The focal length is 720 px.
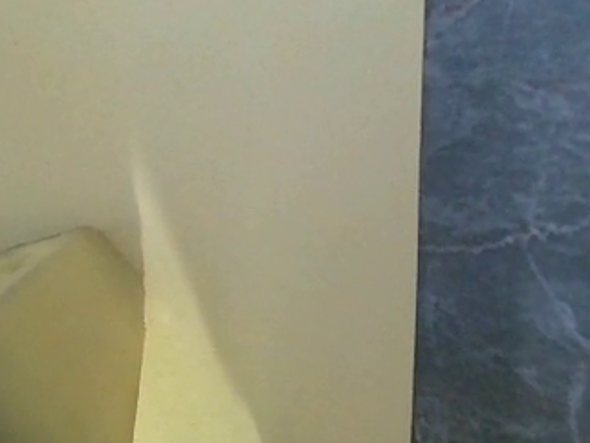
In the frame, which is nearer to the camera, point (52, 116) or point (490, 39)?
point (490, 39)

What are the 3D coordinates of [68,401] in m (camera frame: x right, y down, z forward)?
(-0.027, 0.021, 0.083)

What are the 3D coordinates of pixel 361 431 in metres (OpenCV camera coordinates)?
(0.008, 0.025, 0.084)

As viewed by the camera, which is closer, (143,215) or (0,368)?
(0,368)

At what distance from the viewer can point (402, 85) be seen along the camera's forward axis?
0.075 meters

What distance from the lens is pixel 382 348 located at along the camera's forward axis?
0.266 feet

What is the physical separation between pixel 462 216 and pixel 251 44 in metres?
0.033

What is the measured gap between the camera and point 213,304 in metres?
0.095

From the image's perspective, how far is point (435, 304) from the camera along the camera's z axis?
76 millimetres

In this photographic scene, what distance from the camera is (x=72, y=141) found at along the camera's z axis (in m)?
0.100

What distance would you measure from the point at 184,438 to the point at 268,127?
0.047 metres

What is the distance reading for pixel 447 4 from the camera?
7.1 cm

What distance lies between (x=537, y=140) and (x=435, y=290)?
1.9 centimetres

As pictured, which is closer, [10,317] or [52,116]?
[10,317]

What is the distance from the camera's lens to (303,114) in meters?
0.083

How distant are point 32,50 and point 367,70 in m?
0.050

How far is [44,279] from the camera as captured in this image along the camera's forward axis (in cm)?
8.7

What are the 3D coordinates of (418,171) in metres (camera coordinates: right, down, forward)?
(0.013, -0.005, 0.075)

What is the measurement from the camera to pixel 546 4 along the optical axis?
64mm

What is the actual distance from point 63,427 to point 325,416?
0.031 metres

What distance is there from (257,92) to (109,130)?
24mm
